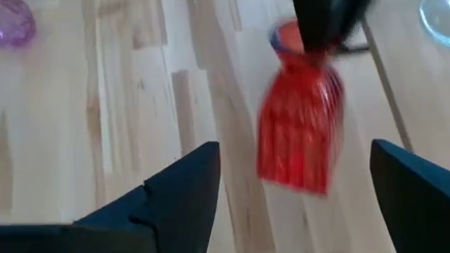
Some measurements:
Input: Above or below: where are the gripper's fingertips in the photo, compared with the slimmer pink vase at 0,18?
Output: below
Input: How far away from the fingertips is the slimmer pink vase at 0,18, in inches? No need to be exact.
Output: 16 in
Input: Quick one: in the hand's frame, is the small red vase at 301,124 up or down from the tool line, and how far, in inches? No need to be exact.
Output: down 1 in
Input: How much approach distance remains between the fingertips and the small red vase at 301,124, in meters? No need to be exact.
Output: 0.08 m
